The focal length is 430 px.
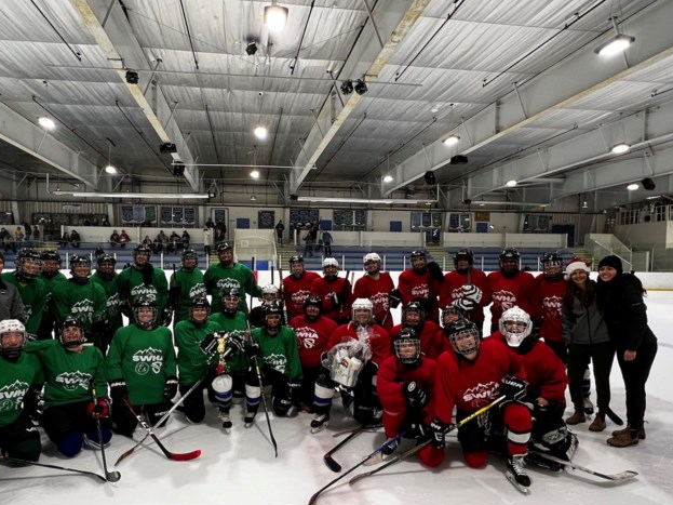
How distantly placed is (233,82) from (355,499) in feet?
27.4

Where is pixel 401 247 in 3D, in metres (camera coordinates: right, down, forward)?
(3.17, -0.19, 21.83)

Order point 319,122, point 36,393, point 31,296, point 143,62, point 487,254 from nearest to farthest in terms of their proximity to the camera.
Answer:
point 36,393 < point 31,296 < point 143,62 < point 319,122 < point 487,254

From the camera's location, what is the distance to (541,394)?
3004 millimetres

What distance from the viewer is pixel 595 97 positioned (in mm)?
10433

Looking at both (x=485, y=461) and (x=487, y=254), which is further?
(x=487, y=254)

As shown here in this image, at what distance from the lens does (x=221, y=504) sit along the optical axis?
2272 millimetres

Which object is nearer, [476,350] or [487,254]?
[476,350]

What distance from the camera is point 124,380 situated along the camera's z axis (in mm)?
3209

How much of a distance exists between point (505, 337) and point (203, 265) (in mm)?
12083

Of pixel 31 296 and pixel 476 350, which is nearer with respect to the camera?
pixel 476 350

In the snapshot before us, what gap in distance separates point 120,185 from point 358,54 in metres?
16.4

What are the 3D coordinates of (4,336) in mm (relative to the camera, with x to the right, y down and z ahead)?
(-2154, 548, 2560)

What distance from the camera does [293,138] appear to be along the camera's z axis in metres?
13.2

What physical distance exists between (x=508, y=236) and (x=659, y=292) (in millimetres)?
7793

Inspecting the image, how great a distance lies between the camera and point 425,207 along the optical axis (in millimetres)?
23235

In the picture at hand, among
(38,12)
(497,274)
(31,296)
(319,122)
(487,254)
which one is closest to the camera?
(31,296)

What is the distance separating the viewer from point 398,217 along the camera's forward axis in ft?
75.2

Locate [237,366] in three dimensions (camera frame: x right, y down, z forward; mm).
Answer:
(-920, 1049, 3777)

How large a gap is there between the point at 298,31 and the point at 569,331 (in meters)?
5.53

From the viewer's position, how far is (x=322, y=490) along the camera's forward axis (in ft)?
7.67

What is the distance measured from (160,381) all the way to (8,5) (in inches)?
237

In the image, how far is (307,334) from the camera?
3.97 metres
